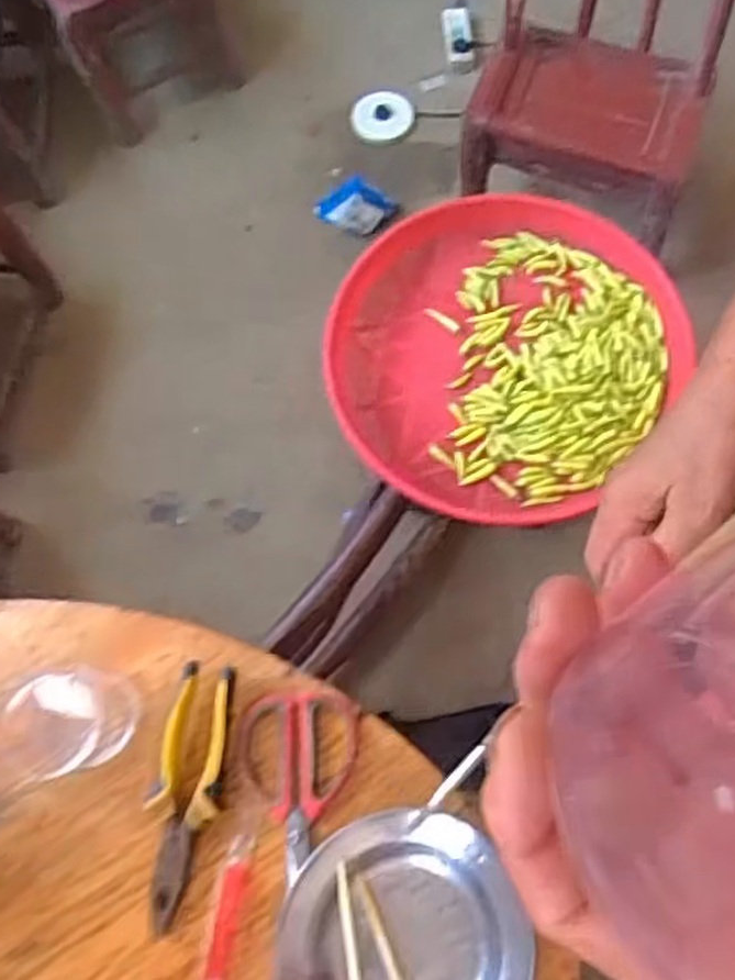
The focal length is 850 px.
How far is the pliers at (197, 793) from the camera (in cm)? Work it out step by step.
Edge pixels: (232, 667), (156, 935)
Physical span across the view ≈ 22.8 cm
Span in the image = √((232 − 156)² + (935 − 667)²) = 279 px
Depth = focal length × physical span ÷ span in the image = 850 × 22.8 ÷ 279 = 69.5 cm
